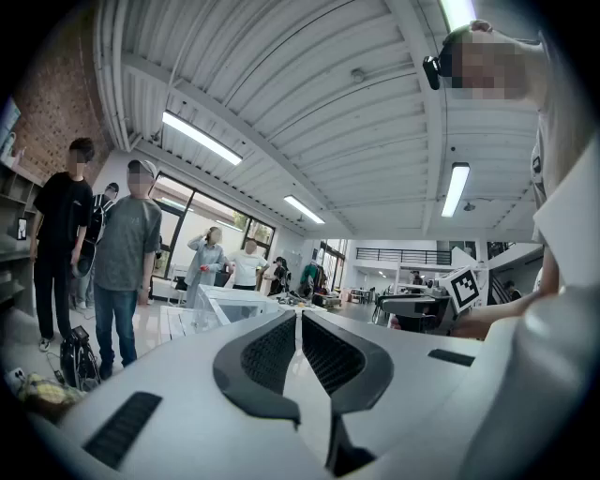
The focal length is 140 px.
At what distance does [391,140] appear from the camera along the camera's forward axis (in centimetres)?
130.7

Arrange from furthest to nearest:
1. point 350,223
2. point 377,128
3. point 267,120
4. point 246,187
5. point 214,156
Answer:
point 350,223 → point 246,187 → point 214,156 → point 267,120 → point 377,128

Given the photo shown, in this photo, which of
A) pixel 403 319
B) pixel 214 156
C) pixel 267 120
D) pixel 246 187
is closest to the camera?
pixel 403 319

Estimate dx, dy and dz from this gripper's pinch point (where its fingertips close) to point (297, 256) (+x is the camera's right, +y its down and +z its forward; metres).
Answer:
(-0.097, 0.459, 4.608)

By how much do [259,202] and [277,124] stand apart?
2.51 meters

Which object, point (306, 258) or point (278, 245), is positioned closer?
point (278, 245)

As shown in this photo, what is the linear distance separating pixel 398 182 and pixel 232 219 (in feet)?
12.94

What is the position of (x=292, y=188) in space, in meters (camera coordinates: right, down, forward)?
(-0.175, -1.111, 2.883)

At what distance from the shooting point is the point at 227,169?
2540 millimetres

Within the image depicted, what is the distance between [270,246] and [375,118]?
4.20 m

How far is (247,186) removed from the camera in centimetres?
307.5

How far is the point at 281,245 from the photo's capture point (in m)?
4.65

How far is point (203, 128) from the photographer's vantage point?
1.55 metres

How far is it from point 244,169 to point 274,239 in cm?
252.3

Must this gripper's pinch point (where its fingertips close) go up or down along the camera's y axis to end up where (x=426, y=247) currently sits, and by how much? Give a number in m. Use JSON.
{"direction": "down", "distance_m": 0.230}

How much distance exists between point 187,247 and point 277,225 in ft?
8.89

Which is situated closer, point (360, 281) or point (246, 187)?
point (246, 187)

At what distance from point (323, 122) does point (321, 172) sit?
0.90 meters

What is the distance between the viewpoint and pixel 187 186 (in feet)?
8.89

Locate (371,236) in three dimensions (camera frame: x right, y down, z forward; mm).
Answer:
(2130, -135, 3952)

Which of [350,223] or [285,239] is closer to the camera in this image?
[350,223]

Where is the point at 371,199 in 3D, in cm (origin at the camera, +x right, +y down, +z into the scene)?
(142.5, -84.1, 258.6)

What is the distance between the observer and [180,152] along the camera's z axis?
2.06 metres

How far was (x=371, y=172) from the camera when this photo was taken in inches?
76.14

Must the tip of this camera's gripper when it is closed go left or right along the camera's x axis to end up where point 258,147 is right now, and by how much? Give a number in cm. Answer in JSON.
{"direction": "left", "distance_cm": 57.9}

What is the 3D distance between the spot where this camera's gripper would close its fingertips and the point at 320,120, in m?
1.91

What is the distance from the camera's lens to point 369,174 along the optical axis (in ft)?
6.52
